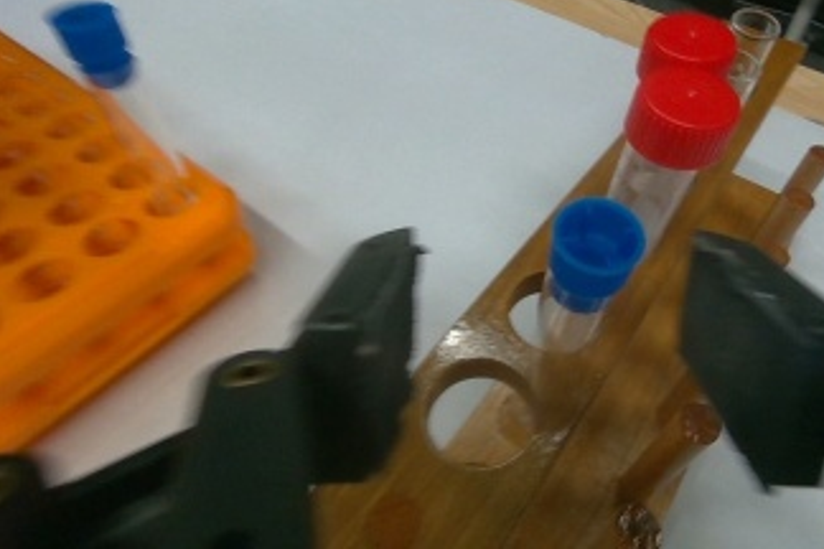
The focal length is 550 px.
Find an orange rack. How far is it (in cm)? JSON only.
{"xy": [92, 268], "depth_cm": 17.4}
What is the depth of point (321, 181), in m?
0.27
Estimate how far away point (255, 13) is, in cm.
37.6
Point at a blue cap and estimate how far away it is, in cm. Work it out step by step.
Position in the image: (85, 24)
Edges: (71, 57), (119, 28)
Apparent size = sqrt((119 - 71)^2 + (57 - 28)^2) = 56 px
Real size ≈ 1.5 cm
Depth = focal length * real size / apparent size = 550 * 1.5 / 56 = 14.7 cm
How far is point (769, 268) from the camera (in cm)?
8.4
